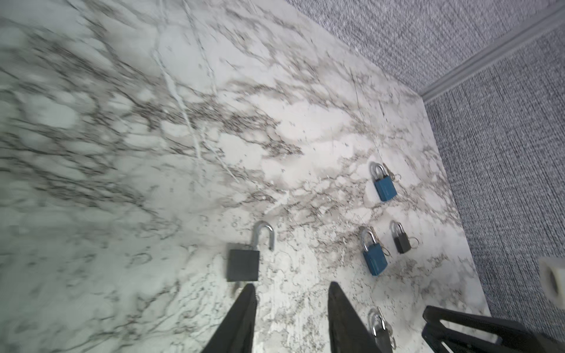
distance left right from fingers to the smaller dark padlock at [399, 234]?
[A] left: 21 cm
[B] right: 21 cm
[B]
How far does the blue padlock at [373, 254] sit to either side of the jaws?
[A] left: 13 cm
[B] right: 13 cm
[B]
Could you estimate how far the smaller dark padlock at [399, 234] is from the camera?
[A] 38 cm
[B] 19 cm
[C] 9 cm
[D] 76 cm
[A]
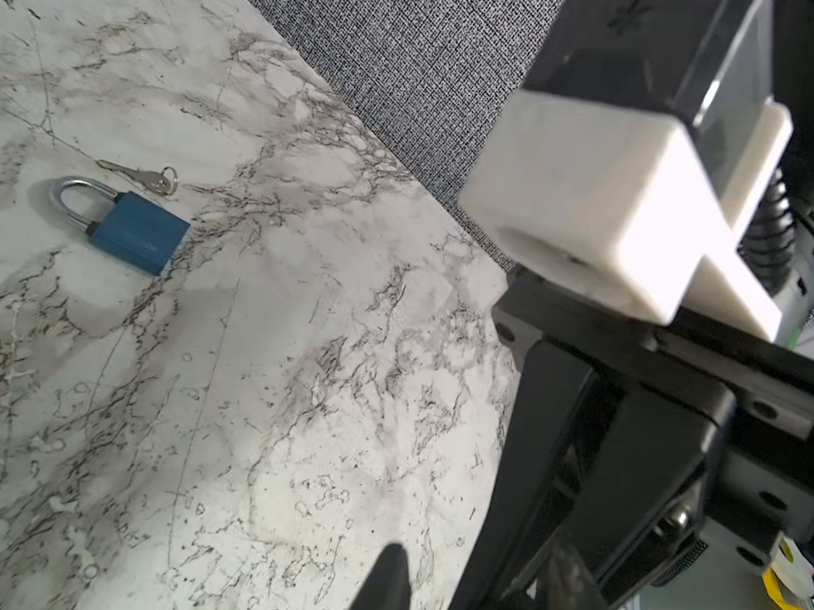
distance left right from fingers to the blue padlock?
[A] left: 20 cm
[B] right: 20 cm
[A]
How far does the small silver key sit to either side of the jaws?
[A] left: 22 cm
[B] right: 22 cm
[A]
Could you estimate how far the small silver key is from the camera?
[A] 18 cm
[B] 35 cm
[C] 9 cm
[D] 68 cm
[B]
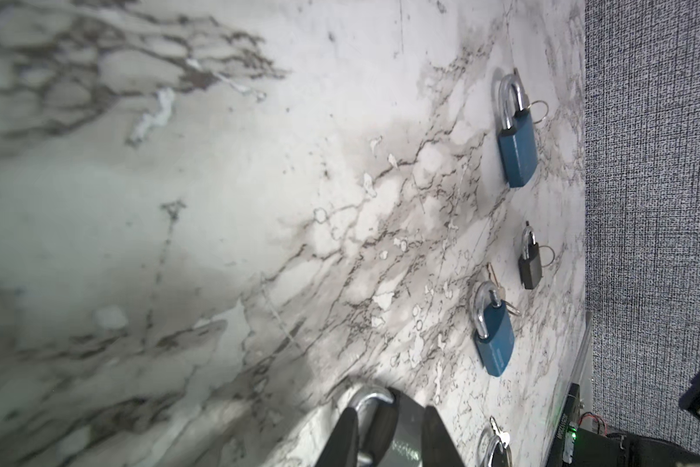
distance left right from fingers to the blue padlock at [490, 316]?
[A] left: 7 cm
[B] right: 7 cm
[B]
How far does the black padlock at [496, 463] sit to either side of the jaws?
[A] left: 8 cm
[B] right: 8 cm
[B]
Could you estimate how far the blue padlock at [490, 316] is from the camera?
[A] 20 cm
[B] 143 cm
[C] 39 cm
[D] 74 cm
[A]
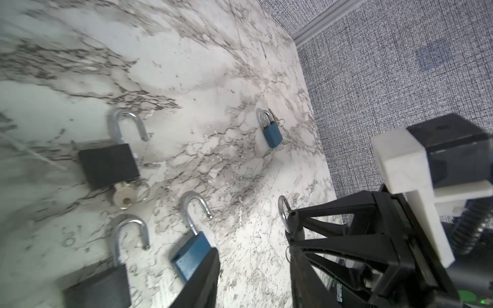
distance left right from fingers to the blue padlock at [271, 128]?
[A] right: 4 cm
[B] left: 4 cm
[A]
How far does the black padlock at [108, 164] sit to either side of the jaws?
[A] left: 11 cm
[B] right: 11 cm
[A]
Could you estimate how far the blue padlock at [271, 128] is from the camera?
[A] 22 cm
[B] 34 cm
[B]
